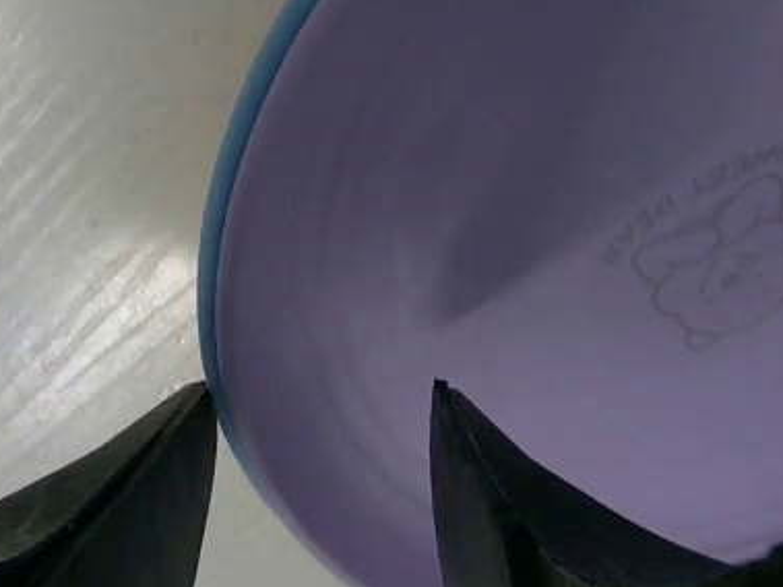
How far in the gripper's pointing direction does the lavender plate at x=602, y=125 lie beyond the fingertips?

About 3.4 centimetres.

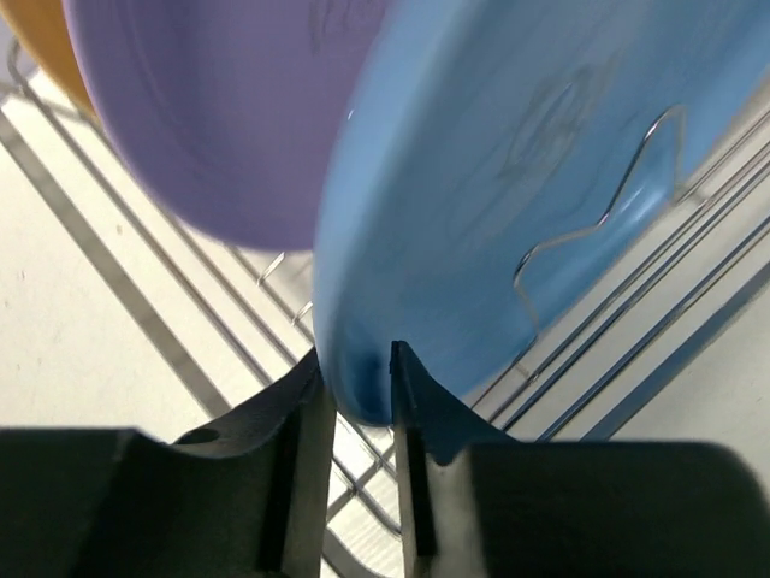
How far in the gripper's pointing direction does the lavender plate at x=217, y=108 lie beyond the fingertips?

About 6.2 centimetres.

